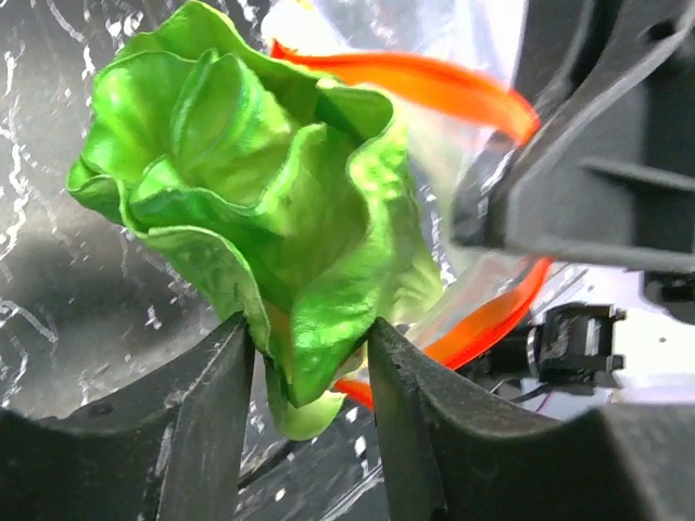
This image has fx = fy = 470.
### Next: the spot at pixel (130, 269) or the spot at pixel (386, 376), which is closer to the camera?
the spot at pixel (386, 376)

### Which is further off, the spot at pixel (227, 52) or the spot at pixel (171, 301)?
The farther one is the spot at pixel (171, 301).

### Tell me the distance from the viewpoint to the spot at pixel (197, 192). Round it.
Around 11 centimetres.

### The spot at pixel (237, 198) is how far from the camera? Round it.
It's roughly 12 centimetres from the lens.

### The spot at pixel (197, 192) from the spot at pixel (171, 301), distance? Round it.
About 24 centimetres.

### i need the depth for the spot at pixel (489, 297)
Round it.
I'd say 13 centimetres.

